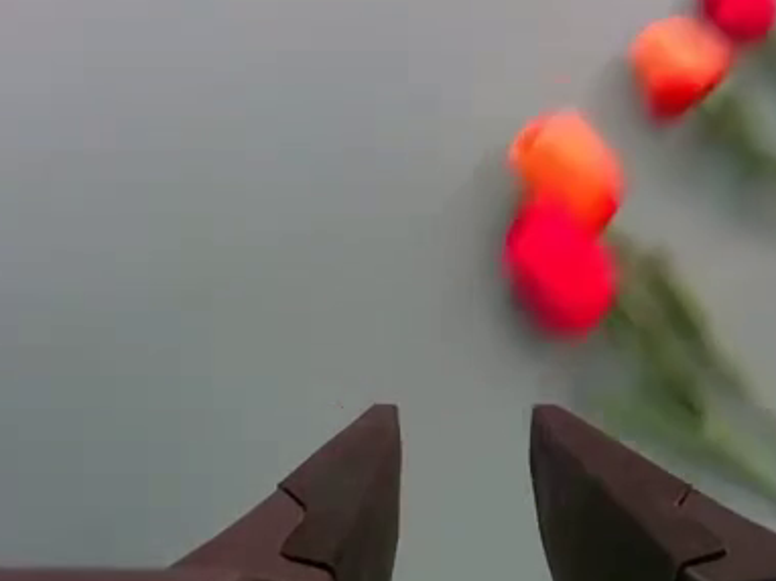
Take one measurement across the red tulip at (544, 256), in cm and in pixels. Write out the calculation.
True span ≈ 4.5 cm
Endpoints: (512, 224), (604, 316)
Apparent span = sqrt((604 - 512)^2 + (316 - 224)^2) = 130 px
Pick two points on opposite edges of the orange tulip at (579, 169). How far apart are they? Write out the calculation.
True span ≈ 4.3 cm
Endpoints: (513, 140), (623, 188)
Apparent span = sqrt((623 - 513)^2 + (188 - 140)^2) = 120 px
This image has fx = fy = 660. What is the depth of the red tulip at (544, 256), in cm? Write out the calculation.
Distance = focal length * true span / apparent span = 660 * 4.5 / 130 = 22.8 cm
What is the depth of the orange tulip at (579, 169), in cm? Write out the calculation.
Distance = focal length * true span / apparent span = 660 * 4.3 / 120 = 23.6 cm
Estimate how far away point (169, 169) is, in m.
0.196
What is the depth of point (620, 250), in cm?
25.5
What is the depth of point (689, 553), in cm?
6.1
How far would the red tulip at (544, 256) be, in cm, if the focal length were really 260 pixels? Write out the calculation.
Distance = focal length * true span / apparent span = 260 * 4.5 / 130 = 9.0 cm
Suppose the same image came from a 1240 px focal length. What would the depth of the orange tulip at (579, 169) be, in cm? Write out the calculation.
Distance = focal length * true span / apparent span = 1240 * 4.3 / 120 = 44.4 cm
